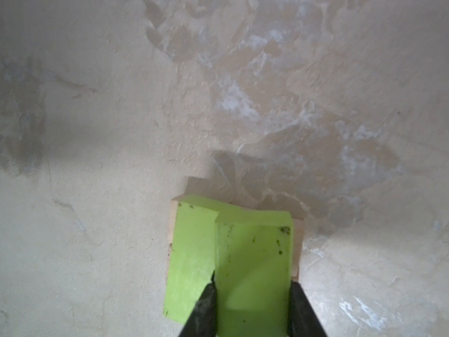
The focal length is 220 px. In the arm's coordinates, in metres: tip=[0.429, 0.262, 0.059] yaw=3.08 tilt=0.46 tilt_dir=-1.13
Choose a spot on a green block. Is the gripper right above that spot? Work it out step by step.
Green block: pixel (254, 246)
Spot straight below the gripper: (249, 300)
Offset right in the image ≈ 0.004 m
Offset up in the image ≈ 0.025 m
Image right, in the arm's axes = (cos(yaw), sin(yaw)) = (cos(3.08), sin(3.08)) = (-0.998, 0.062)
Image up, in the arm's axes = (-sin(yaw), cos(yaw)) = (-0.062, -0.998)
Move = offset right × image right + offset up × image up = 0.004 × (-0.998, 0.062) + 0.025 × (-0.062, -0.998) = (-0.006, -0.025) m
Target = tip + move = (0.429, 0.262) + (-0.006, -0.025) = (0.423, 0.237) m
Length of the move = √((-0.006)² + (-0.025)²) = 0.026 m
Lined up (within 0.02 m)? 0.026 ≥ 0.02, so no
